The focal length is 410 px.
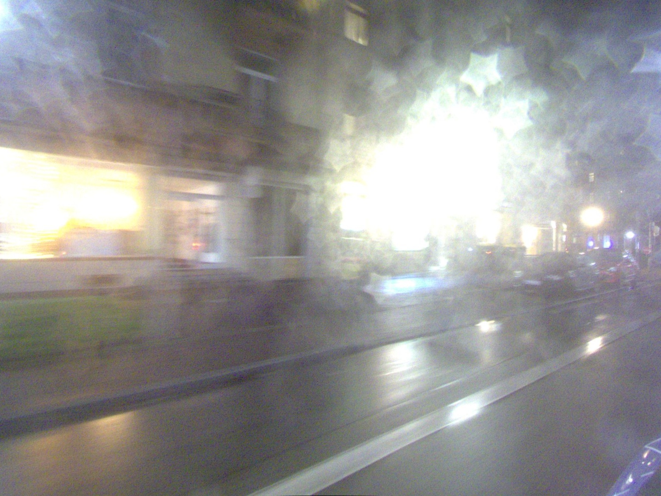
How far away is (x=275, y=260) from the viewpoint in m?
13.7

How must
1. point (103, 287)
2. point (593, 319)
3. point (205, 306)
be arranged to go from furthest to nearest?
1. point (103, 287)
2. point (593, 319)
3. point (205, 306)

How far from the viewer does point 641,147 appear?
38.9 metres

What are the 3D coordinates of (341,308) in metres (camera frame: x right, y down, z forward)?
(0.23, 1.26, 8.95)

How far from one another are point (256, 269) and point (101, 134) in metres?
5.77

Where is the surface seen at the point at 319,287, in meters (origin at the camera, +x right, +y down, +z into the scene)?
(-0.33, 1.10, 11.83)

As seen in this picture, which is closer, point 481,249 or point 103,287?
point 103,287

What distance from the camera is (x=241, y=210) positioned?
12561mm

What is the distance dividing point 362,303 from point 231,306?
2.98 metres

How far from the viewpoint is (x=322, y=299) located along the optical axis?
9.89m

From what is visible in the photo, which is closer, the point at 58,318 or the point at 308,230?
the point at 58,318

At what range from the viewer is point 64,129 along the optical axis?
29.6 ft

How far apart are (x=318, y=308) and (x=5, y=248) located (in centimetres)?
704

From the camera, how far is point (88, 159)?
412 inches

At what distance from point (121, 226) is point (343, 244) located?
29.8 feet

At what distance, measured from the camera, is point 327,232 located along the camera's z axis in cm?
1459

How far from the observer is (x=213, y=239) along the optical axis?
45.2ft

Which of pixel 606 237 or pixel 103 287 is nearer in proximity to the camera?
pixel 103 287

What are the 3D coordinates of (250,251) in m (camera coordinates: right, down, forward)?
(-2.51, 0.12, 12.78)

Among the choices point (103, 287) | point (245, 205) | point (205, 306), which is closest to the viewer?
point (205, 306)

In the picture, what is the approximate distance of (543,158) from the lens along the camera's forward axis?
25401 millimetres

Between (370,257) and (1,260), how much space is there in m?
8.66

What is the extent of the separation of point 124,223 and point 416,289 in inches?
371
